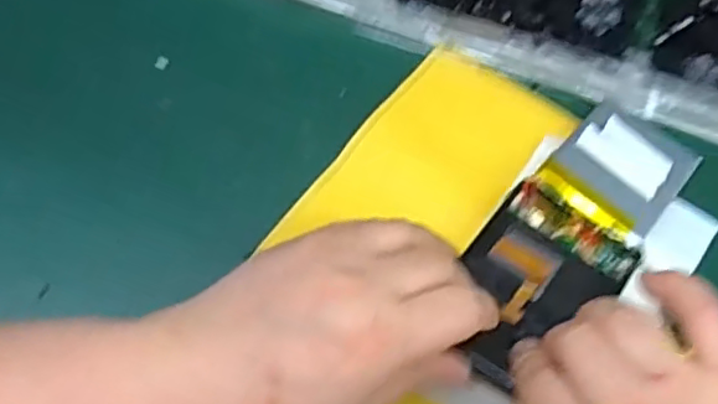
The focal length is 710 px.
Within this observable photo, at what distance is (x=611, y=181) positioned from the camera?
35.7 centimetres

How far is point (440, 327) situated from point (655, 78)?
22.3cm

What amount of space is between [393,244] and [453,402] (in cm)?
8.6

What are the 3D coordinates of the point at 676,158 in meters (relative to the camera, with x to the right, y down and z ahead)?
(0.169, -0.023, 0.366)

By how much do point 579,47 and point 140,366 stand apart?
28.5 cm

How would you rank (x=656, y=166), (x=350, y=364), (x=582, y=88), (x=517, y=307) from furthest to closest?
(x=582, y=88)
(x=656, y=166)
(x=517, y=307)
(x=350, y=364)

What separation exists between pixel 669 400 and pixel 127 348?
7.62 inches

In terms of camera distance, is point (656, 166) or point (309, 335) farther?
point (656, 166)

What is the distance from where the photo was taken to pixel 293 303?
0.26m

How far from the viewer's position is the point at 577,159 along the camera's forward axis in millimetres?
360

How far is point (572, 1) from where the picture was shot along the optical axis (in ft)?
1.28

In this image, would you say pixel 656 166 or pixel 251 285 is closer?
pixel 251 285

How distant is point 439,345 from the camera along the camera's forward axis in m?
0.26

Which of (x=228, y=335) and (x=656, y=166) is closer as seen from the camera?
(x=228, y=335)

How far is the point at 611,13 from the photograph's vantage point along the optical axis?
15.18 inches

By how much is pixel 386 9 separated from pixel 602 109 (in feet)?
0.44

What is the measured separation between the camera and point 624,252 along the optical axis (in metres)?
0.34

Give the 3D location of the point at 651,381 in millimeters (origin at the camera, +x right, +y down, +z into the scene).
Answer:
(103, 63, 241)

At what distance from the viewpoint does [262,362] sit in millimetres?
254

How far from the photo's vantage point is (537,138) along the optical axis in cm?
37.7

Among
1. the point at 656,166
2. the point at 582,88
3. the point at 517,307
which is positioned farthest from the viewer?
the point at 582,88

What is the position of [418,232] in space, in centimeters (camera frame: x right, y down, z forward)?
(2.6, 1.3, 30.2)

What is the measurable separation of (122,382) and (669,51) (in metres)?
0.33
